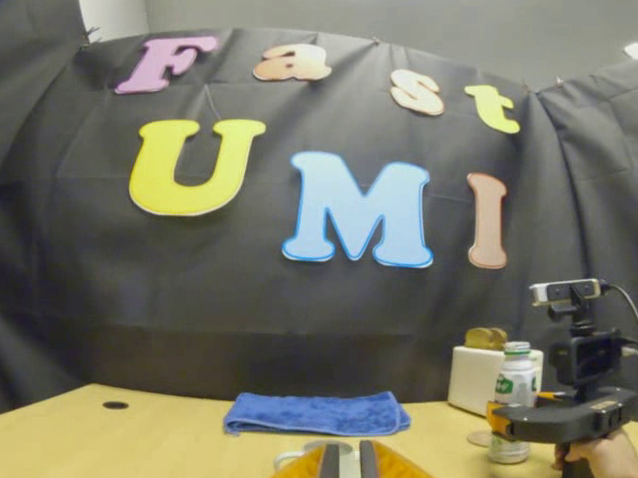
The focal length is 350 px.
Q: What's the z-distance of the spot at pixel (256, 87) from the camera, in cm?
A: 106.4 cm.
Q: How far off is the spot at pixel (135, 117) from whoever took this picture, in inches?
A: 37.2 in.
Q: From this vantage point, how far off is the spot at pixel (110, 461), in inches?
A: 13.4 in.
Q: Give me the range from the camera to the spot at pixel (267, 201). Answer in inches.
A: 35.8 in.
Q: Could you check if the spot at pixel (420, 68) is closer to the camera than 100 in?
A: Yes.
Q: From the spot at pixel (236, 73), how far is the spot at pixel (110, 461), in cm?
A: 128.6 cm.
